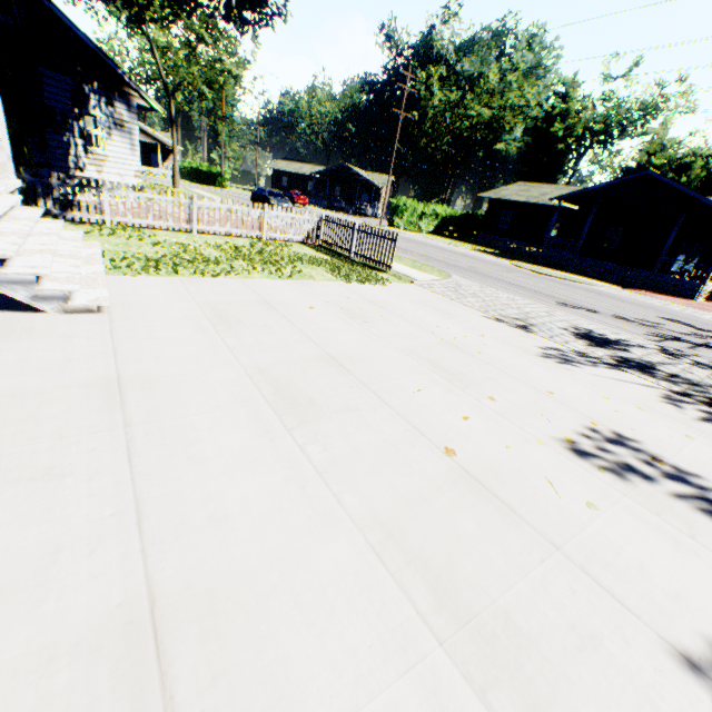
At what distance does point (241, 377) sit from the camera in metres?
4.09

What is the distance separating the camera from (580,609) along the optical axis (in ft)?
7.28

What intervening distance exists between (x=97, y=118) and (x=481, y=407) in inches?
922

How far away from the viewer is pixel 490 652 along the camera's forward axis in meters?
1.91

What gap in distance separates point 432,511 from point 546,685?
1.12 metres

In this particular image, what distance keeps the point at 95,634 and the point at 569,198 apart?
32094mm

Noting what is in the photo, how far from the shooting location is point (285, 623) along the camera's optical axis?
1866mm

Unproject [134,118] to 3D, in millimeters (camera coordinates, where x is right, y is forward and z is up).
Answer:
(-10822, 17359, 11582)

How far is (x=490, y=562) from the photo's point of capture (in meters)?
2.42

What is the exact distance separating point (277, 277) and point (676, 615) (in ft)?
27.6

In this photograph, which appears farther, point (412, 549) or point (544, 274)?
point (544, 274)

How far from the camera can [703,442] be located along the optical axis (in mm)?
4590

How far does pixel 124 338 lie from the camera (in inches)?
176

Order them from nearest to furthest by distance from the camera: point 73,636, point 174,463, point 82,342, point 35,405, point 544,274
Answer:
point 73,636 < point 174,463 < point 35,405 < point 82,342 < point 544,274

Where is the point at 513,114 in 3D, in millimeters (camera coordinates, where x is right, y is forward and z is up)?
(20313, 45938, 31223)

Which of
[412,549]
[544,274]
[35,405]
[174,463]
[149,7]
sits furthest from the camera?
[544,274]

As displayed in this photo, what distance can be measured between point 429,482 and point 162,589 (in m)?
2.02

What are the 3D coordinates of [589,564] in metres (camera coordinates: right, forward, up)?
(1.66, 2.54, -1.49)

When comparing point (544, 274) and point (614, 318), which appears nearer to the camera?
point (614, 318)

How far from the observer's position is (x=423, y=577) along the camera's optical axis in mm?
2230

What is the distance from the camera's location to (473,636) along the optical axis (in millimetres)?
1965

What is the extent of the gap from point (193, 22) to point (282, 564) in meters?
42.9

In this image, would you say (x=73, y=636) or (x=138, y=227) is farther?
(x=138, y=227)
